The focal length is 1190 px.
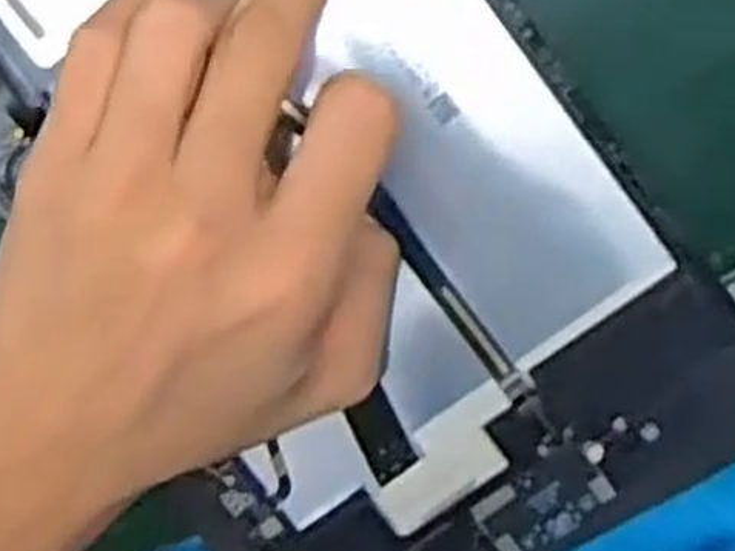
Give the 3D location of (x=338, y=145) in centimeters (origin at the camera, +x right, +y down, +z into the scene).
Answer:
(-0.7, -3.0, 26.9)

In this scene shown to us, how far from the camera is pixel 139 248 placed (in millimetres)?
261

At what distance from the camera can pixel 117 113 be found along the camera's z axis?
0.858 ft

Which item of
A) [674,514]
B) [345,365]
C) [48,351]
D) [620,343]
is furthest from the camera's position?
[674,514]

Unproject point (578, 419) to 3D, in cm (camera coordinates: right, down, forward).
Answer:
(5.8, 4.0, 34.8)

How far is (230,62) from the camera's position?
268 millimetres

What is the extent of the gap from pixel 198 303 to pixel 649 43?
0.548 ft

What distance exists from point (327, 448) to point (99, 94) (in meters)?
0.132

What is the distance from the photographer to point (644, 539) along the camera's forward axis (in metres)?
0.385

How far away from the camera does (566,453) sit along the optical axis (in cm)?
35.0

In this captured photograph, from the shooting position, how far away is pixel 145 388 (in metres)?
0.282

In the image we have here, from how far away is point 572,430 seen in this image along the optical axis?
0.348 meters

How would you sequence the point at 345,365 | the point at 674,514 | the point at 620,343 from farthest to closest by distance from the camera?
the point at 674,514, the point at 620,343, the point at 345,365

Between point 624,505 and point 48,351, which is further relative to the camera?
point 624,505

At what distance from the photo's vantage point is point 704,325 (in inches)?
13.59

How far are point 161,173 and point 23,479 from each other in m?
0.089

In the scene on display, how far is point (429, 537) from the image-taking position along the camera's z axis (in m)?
0.354

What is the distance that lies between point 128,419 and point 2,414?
3.1 centimetres

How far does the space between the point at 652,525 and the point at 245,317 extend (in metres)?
0.176

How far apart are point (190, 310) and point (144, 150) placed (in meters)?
0.038

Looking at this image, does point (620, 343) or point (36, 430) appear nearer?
point (36, 430)

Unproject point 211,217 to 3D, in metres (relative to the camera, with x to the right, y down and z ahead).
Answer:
(-0.035, -0.013, 0.261)

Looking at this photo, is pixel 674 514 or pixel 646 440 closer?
pixel 646 440
